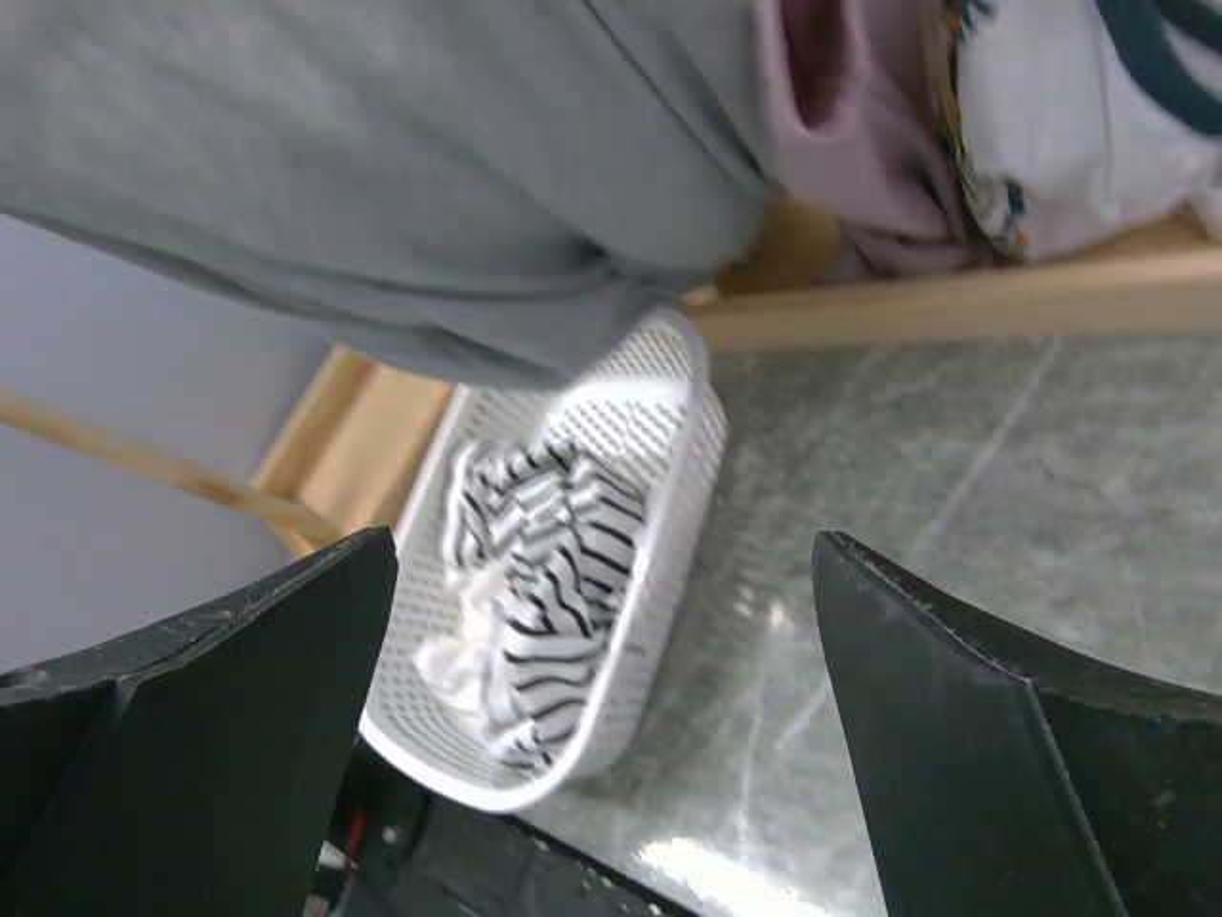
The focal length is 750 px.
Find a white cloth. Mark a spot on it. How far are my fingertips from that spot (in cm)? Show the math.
Where the fingertips would meet: at (598, 548), depth ≈ 14.9 cm
White cloth: at (541, 524), depth ≈ 51.4 cm
Ahead = object depth - fingertip depth = 51.4 - 14.9 = 36.5 cm
Right of the fingertips ≈ -5.2 cm
Down from the fingertips ≈ 2.9 cm
Distance = √(ahead² + right² + down²) = √(36.5² + (-5.2)² + 2.9²) = 37.0 cm
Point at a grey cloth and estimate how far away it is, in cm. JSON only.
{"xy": [218, 113], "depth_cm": 25.4}
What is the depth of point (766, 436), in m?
0.551
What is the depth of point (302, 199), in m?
0.287
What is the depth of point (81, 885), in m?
0.069
